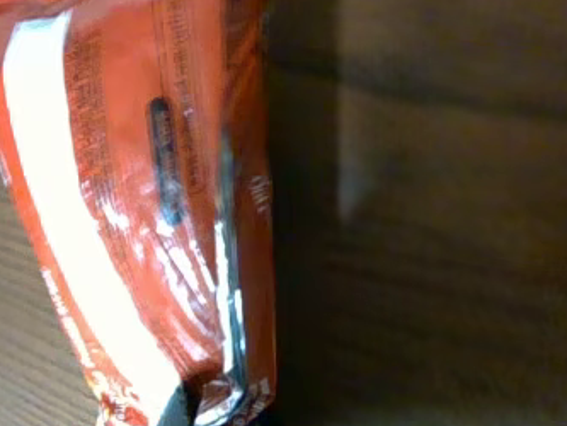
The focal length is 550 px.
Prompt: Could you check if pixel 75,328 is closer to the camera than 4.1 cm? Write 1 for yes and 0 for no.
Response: 0

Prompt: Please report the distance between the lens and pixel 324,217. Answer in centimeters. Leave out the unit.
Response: 8.4

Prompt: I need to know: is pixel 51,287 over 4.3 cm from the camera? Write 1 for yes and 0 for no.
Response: 1

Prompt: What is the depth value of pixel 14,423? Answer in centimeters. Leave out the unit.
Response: 13.5

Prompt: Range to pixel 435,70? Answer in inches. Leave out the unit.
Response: 2.9

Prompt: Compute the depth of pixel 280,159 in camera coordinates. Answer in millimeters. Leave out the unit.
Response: 85

